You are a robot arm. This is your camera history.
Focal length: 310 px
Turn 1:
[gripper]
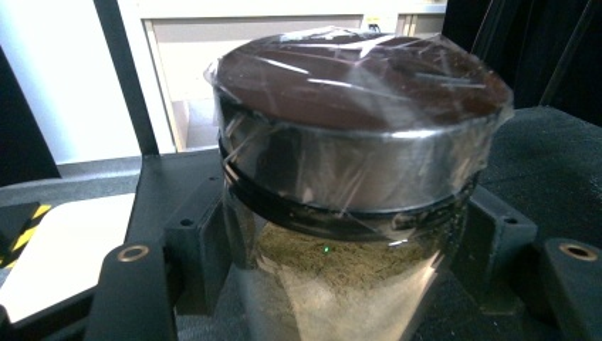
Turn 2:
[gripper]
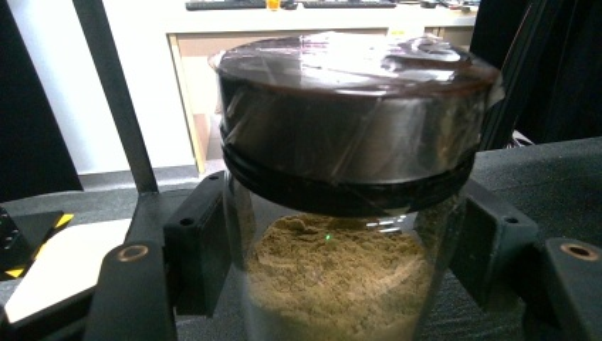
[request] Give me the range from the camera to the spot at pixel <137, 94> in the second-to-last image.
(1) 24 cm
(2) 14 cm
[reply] (1)
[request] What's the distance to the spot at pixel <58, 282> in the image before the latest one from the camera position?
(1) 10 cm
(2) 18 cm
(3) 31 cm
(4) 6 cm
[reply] (3)
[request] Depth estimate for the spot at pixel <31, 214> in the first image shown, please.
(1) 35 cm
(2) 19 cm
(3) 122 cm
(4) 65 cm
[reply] (3)
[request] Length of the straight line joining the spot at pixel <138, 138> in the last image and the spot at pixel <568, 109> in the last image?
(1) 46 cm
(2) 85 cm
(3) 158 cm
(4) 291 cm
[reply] (3)
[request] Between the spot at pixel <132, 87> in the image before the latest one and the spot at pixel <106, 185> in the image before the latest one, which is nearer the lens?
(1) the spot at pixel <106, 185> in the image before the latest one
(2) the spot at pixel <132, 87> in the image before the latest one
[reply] (2)
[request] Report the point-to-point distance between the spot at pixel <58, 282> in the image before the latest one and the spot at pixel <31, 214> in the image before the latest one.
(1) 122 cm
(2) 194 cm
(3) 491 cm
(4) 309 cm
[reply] (1)
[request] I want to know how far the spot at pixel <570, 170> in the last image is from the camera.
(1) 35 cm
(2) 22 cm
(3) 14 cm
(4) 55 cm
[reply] (2)
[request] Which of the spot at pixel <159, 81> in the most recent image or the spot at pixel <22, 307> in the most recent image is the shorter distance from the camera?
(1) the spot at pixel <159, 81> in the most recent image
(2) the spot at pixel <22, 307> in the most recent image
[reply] (2)
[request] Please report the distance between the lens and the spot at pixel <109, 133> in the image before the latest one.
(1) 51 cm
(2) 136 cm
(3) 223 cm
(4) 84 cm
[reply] (2)
